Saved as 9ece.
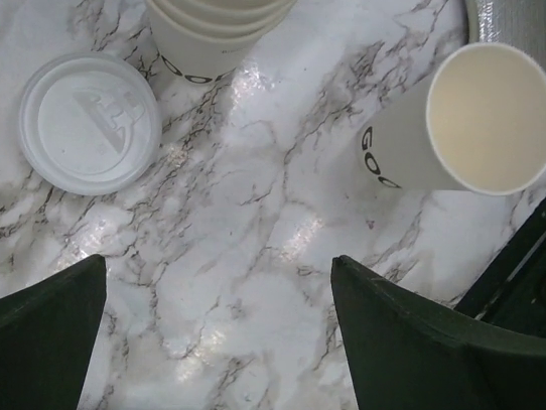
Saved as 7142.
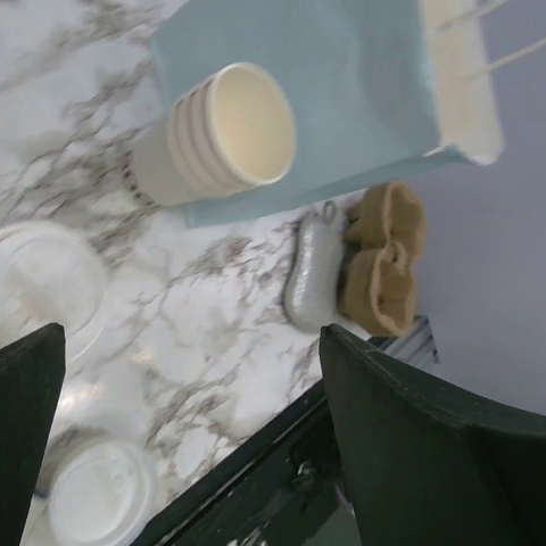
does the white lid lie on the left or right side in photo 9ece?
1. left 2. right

1

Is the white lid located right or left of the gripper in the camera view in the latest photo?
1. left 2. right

1

